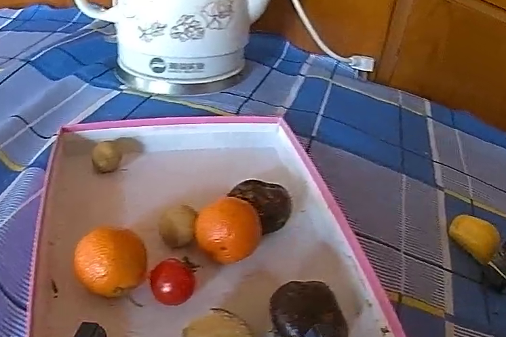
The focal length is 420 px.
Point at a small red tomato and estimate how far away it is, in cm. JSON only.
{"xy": [171, 282], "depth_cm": 22.4}
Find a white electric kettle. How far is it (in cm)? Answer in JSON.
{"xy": [186, 20], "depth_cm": 37.6}
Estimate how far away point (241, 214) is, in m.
0.244
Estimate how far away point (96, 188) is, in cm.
30.8
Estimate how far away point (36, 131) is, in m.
0.360
